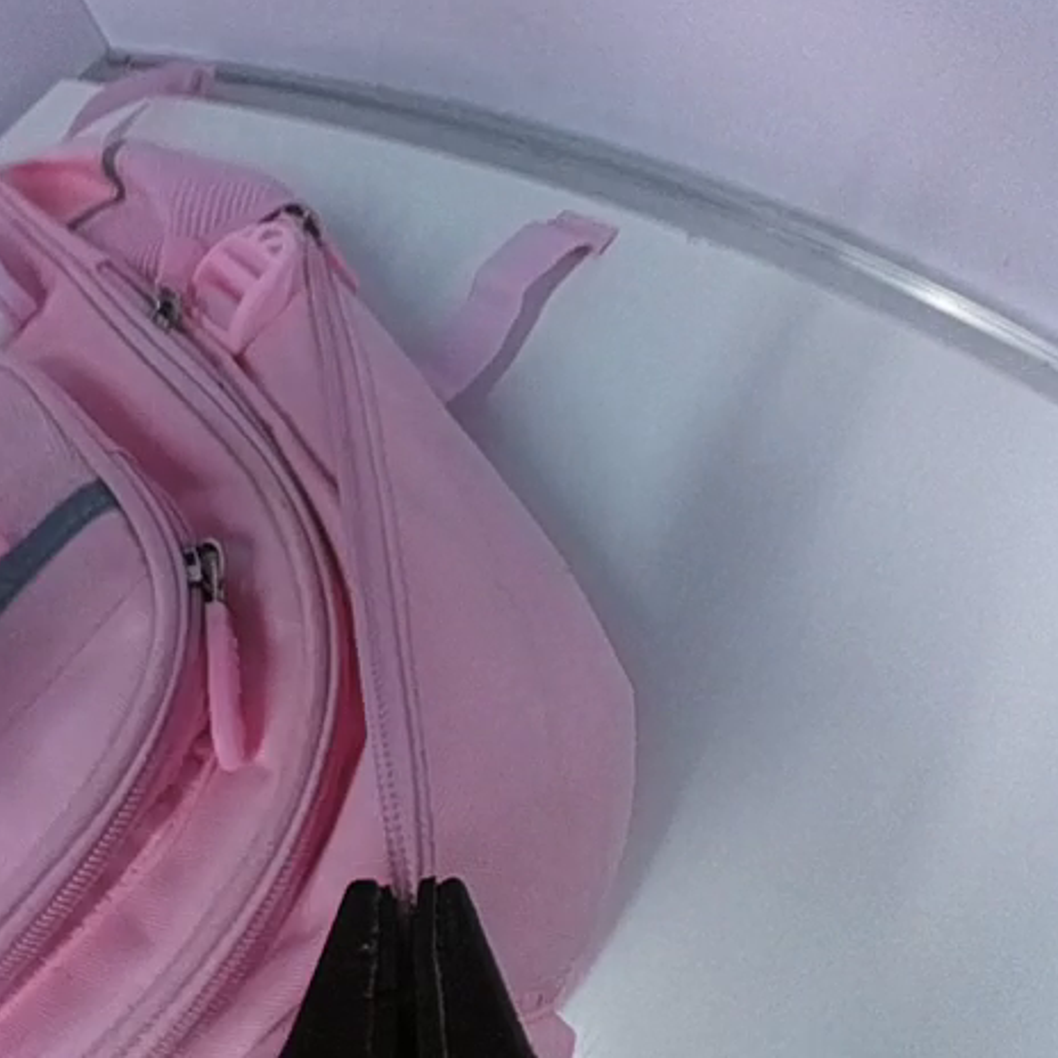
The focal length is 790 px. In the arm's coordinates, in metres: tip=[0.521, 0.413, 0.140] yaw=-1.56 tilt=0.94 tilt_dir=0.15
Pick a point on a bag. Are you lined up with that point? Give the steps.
Bag: pixel (142, 625)
Spot straight below the gripper: (520, 889)
Gap right in the picture ≈ -0.065 m
Gap up in the picture ≈ 0.053 m
Picture right, in the arm's axes = (cos(yaw), sin(yaw)) = (cos(-1.56), sin(-1.56)) = (0.011, -1.000)
Picture up, in the arm's axes = (-sin(yaw), cos(yaw)) = (1.000, 0.011)
Move = gap right × picture right + gap up × picture up = -0.065 × (0.011, -1.000) + 0.053 × (1.000, 0.011) = (0.052, 0.066) m
Goal = tip + move = (0.521, 0.413) + (0.052, 0.066) = (0.573, 0.479) m
Length of the move = √(0.052² + 0.066²) = 0.084 m
Lined up (within 0.02 m)? 0.084 ≥ 0.02, so no
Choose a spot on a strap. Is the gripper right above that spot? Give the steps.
Strap: pixel (516, 281)
Spot straight below the gripper: (520, 889)
Gap right in the picture ≈ 0.012 m
Gap up in the picture ≈ 0.224 m
Picture right, in the arm's axes = (cos(yaw), sin(yaw)) = (cos(-1.56), sin(-1.56)) = (0.011, -1.000)
Picture up, in the arm's axes = (-sin(yaw), cos(yaw)) = (1.000, 0.011)
Move = gap right × picture right + gap up × picture up = 0.012 × (0.011, -1.000) + 0.224 × (1.000, 0.011) = (0.224, -0.010) m
Goal = tip + move = (0.521, 0.413) + (0.224, -0.010) = (0.745, 0.403) m
Length of the move = √(0.224² + (-0.010)²) = 0.224 m
Lined up (within 0.02 m)? 0.224 ≥ 0.02, so no
